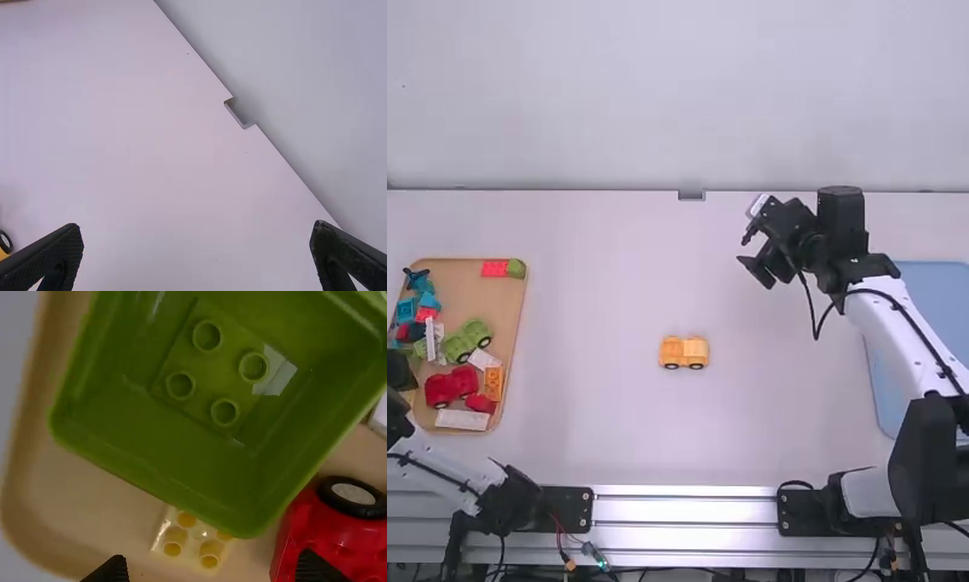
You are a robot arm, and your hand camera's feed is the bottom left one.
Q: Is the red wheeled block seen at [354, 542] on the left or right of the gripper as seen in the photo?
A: Right, no doubt.
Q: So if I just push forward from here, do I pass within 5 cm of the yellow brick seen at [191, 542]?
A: yes
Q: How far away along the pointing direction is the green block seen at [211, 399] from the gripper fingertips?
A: 1 in.
